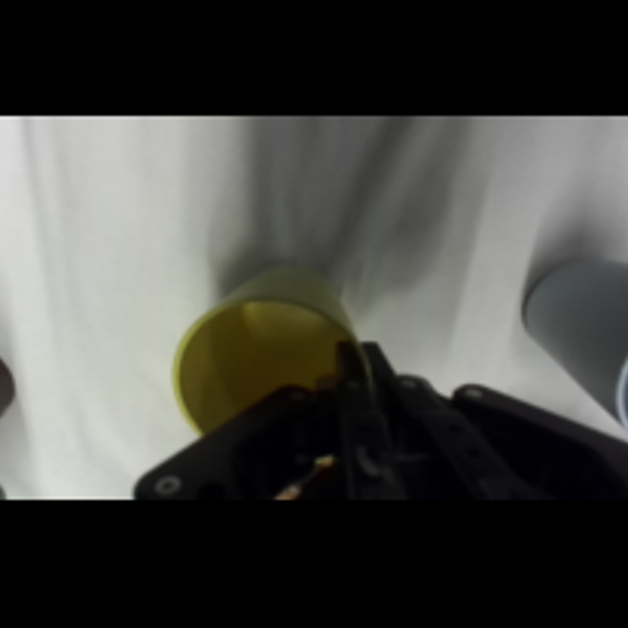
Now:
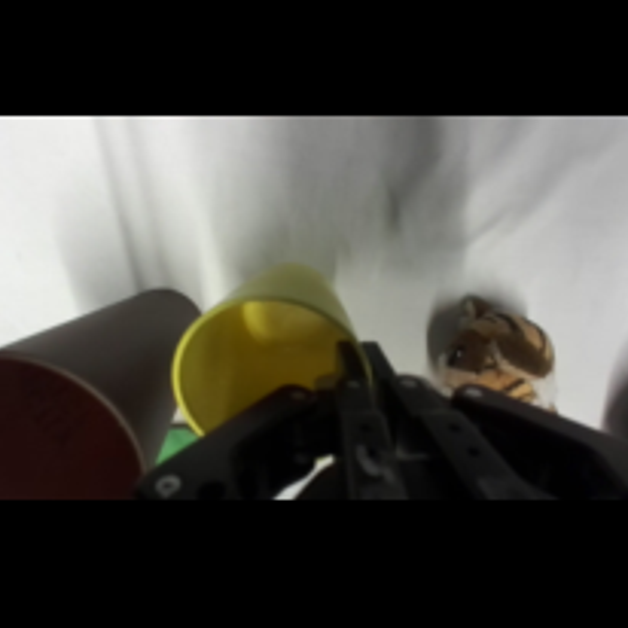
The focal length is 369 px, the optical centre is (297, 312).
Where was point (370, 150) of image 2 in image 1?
[204, 243]
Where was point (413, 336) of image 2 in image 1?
hidden
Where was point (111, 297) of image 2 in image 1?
out of view
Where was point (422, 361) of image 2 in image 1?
hidden
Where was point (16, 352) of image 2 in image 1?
out of view
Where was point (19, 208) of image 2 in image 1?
out of view
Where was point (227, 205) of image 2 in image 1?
[46, 268]
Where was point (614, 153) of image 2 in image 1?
[427, 290]
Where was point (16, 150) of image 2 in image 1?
out of view
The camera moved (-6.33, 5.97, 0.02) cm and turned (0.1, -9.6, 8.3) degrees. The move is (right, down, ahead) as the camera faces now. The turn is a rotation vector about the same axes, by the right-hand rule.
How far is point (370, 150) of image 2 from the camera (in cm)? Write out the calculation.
Match in image 1: (204, 243)
Lens distortion: small
Corrected for the turn = (204, 243) rotated by (-0.1, 9.6, -8.3) degrees = (259, 255)
Parallax in x = 259 − 370 = -111 px
Pixels from centre = 259 − 297 = -38 px
Depth = (focal length × move right − pixels from centre × move ahead) ÷ parallax = (369 × (-6.33) − (-38) × 0.02) ÷ (-111) = (-2335.77 − (-0.76)) ÷ (-111) = -2335.01 ÷ (-111) = 21.0 cm
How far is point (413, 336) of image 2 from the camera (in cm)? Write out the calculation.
Match in image 1: hidden, so can't triangulate
Estimated depth ≈ 24.3 cm
